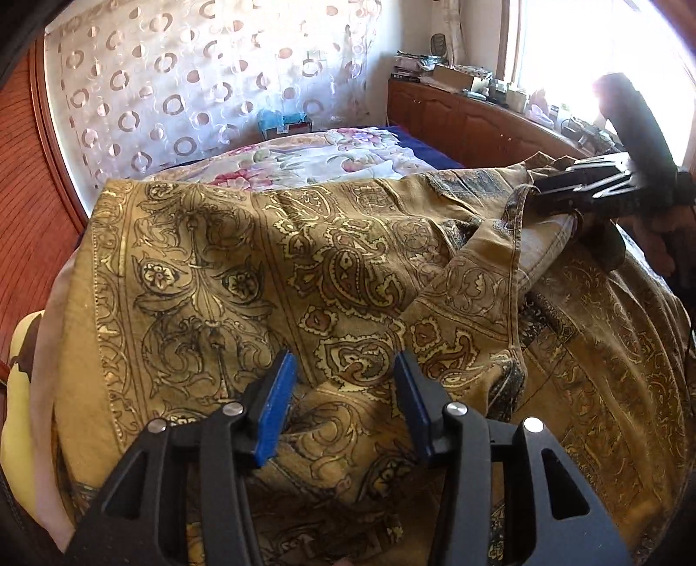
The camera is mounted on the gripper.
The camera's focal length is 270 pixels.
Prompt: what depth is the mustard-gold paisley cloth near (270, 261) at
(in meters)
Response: 0.132 meters.

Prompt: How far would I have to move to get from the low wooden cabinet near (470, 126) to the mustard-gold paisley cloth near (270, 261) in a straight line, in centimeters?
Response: 161.4 centimeters.

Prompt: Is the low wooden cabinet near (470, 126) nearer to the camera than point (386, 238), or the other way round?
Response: Point (386, 238).

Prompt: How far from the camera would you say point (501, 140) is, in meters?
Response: 1.080 meters.

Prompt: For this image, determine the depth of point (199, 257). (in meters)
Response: 0.121 meters.

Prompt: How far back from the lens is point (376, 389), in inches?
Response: 4.3 inches.

